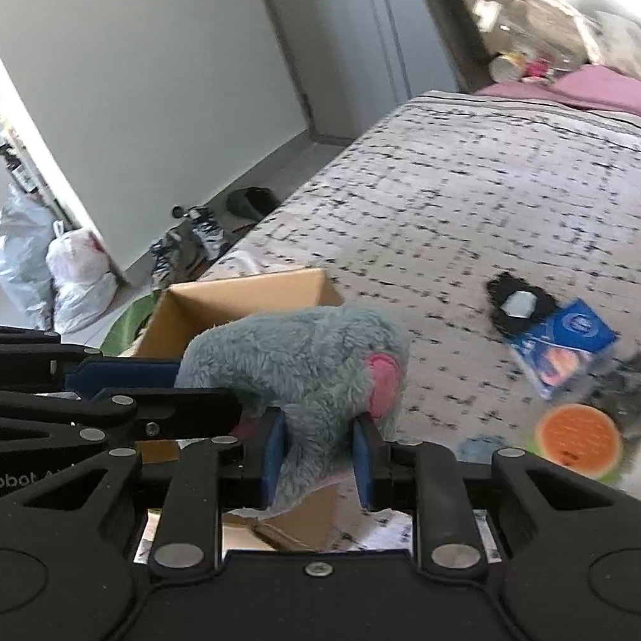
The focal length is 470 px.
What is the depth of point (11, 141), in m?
1.270
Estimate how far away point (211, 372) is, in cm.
14.7
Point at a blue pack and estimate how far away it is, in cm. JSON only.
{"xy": [556, 350], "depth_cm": 30.8}
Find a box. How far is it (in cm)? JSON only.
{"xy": [187, 310], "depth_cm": 41.3}
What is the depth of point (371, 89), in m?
1.463
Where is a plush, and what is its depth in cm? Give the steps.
Location: (328, 364)
Endpoints: (243, 423), (389, 319)
Span in the image = √((389 - 243)² + (423 - 319)²) = 179 px
Actual span ≈ 5.6 cm
Distance from the camera = focal length × actual span / span in the image = 470 × 5.6 / 179 = 14.7 cm
